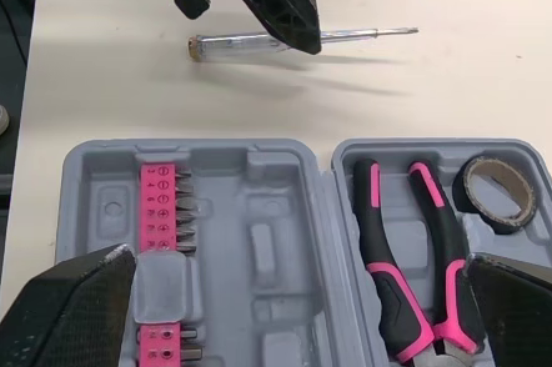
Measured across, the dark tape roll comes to 1.7 in.
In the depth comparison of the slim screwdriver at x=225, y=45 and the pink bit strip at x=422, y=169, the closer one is the pink bit strip.
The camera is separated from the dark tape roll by 10.2 in.
